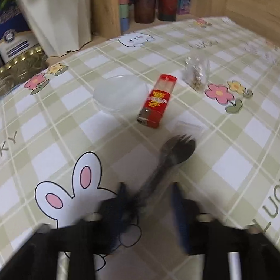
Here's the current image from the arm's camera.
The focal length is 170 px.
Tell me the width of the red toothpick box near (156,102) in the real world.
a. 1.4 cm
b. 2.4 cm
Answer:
b
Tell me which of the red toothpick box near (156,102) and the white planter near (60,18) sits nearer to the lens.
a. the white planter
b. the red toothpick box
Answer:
b
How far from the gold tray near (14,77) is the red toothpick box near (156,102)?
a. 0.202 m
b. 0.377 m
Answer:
b
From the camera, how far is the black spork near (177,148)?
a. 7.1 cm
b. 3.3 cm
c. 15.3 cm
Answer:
c
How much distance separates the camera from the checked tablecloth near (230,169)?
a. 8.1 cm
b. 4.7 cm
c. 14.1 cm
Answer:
c
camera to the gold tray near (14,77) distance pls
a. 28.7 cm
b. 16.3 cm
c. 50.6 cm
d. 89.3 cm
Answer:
a
